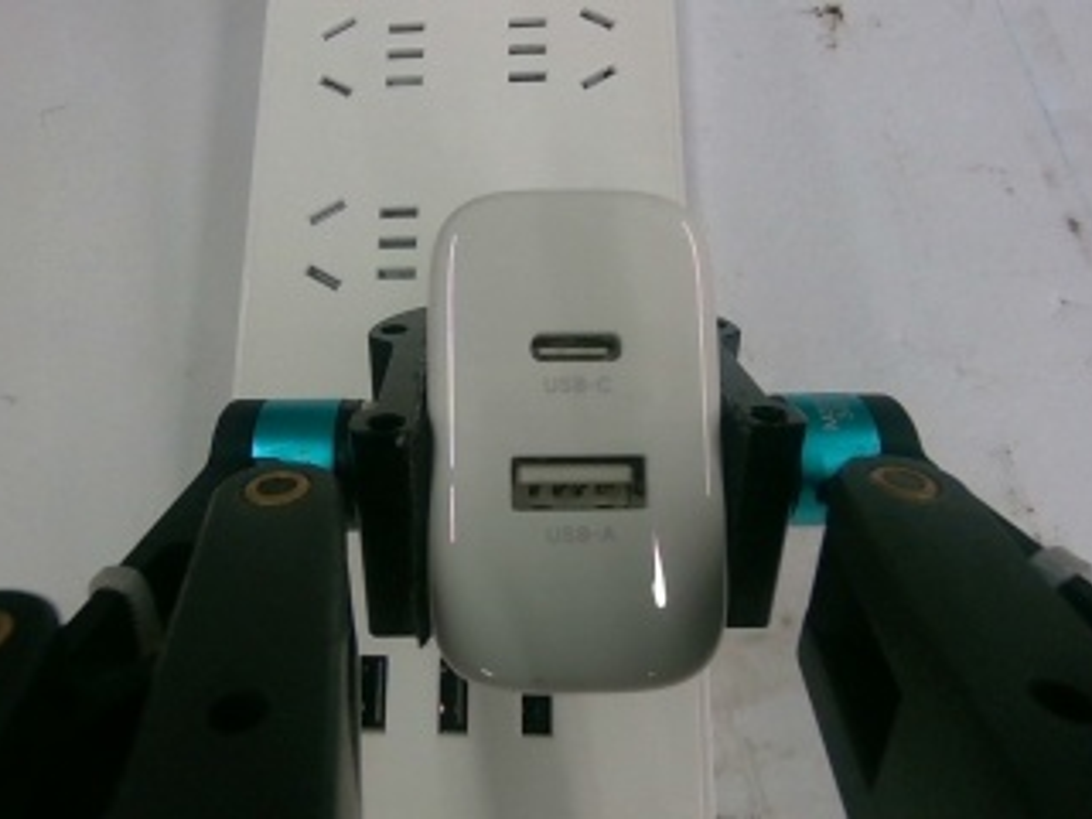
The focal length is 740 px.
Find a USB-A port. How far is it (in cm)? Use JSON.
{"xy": [561, 486], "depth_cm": 8.8}
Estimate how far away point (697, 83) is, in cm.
18.1
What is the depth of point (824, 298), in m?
0.167
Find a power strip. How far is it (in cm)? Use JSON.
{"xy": [441, 104], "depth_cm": 15.1}
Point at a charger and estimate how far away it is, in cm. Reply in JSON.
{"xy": [575, 530], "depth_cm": 8.7}
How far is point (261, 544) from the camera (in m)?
0.067
